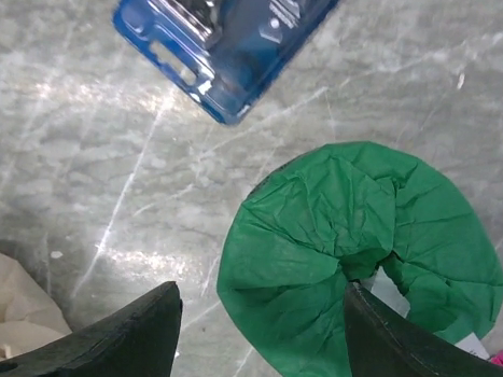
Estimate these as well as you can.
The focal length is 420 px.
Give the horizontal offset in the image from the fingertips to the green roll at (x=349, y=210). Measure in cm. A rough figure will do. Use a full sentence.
The sideways correction needed to align the end effector with the green roll at (x=349, y=210) is 3 centimetres right.

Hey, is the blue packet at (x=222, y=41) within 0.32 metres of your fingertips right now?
yes

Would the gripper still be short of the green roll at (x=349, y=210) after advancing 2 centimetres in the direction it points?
yes

